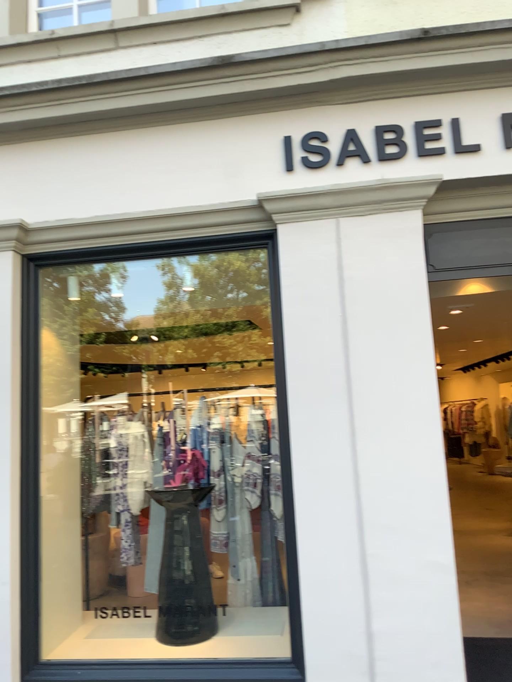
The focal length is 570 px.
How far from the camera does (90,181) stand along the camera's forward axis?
118 inches

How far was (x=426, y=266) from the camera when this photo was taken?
2.99 meters

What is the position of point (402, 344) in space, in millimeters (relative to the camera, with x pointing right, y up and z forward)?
(691, -22, 2695)

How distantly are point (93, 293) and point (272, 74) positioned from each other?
5.00ft

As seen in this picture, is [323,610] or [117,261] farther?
[117,261]

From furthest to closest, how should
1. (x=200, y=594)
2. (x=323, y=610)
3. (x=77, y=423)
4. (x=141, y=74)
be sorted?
1. (x=77, y=423)
2. (x=200, y=594)
3. (x=141, y=74)
4. (x=323, y=610)

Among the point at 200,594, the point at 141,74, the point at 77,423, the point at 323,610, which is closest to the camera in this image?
the point at 323,610

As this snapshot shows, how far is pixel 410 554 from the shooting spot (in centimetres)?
257

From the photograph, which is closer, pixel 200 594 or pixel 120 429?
pixel 200 594

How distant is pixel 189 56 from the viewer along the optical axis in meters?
2.94

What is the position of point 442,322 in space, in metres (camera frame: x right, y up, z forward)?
(1.49, 0.13, 4.56)

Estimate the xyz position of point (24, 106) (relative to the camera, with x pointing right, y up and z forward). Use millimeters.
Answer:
(-1196, 1195, 2916)

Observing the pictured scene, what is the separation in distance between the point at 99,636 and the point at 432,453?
2.10 meters

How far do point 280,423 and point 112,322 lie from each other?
1540 mm

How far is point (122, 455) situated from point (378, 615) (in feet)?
6.67

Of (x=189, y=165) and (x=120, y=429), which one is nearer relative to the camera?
(x=189, y=165)

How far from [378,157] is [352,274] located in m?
0.62

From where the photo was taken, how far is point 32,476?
2.91 metres

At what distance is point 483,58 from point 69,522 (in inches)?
132

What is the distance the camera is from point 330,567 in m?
2.59

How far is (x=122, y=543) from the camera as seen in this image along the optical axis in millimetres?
3734

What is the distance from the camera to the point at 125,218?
2961 millimetres

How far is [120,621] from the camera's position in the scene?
334 cm
